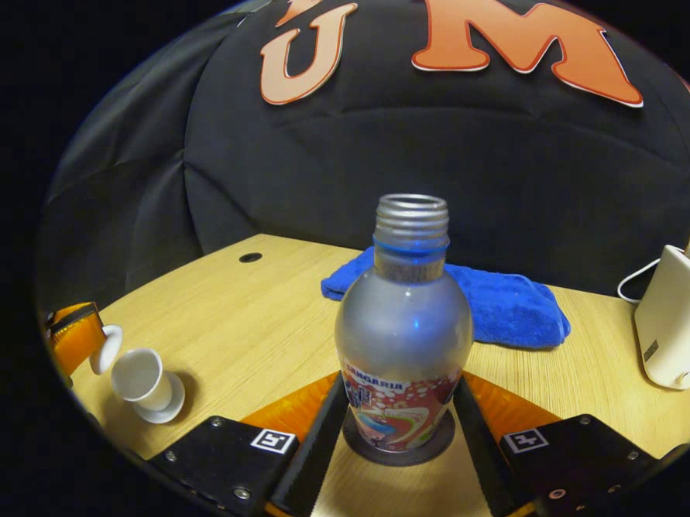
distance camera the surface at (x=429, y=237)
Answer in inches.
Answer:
3.0 inches
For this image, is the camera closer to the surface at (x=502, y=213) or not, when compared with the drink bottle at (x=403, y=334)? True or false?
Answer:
False
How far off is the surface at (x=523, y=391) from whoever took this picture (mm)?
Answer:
154 millimeters
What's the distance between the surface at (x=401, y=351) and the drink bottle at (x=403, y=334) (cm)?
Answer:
0.7 centimeters
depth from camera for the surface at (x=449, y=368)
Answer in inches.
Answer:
3.2 inches
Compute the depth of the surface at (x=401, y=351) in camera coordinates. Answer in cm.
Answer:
7.7 centimeters
